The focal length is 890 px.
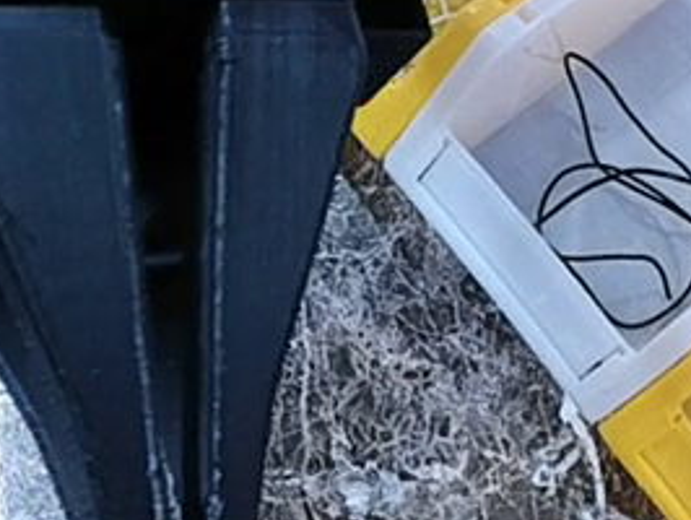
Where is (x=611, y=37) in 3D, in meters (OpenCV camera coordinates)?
(0.114, -0.090, 0.358)

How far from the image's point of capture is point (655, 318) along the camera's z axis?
327 mm

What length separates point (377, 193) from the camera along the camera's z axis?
1.143 ft

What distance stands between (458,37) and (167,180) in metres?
0.196

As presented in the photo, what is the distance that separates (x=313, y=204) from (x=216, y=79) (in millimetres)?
18

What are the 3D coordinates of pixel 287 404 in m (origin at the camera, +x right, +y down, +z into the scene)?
(-0.021, 0.053, 0.324)

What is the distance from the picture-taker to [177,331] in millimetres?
105

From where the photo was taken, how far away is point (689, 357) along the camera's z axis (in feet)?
0.870

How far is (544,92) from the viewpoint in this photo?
355 mm

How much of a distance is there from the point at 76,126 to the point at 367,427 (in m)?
0.249

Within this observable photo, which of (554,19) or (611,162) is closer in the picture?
(554,19)

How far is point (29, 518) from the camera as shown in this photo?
1.016ft

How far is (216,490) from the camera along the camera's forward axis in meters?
0.100

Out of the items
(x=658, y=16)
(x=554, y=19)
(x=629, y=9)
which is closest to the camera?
(x=554, y=19)

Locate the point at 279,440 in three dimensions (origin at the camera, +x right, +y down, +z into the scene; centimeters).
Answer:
(-2.3, 6.6, 32.0)

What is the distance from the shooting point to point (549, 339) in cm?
29.6

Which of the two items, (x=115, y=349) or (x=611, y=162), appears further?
(x=611, y=162)

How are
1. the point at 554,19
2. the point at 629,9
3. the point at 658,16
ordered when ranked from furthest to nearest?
the point at 658,16 → the point at 629,9 → the point at 554,19

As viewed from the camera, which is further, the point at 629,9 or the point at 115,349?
the point at 629,9

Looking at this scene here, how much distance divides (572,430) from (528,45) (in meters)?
0.139

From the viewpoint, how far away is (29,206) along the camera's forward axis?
0.086 m

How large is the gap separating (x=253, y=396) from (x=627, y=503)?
0.254 metres

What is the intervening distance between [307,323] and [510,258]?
0.265 feet
